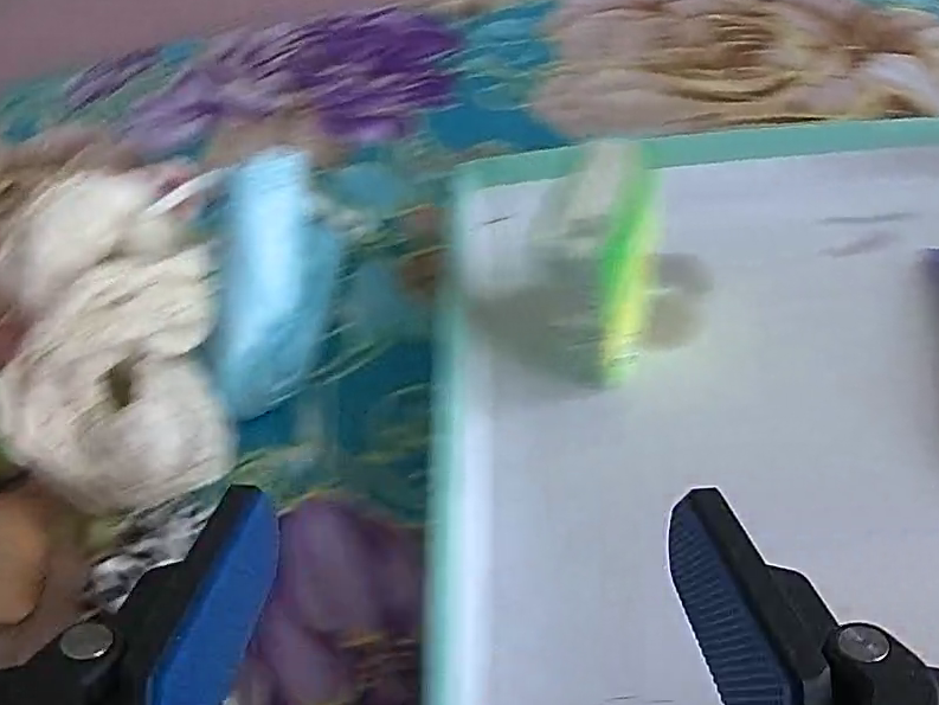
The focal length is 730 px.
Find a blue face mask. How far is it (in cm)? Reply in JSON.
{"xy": [278, 256], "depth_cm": 24.4}
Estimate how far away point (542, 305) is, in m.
0.258
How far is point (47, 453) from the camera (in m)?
0.205
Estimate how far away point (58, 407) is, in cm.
20.7
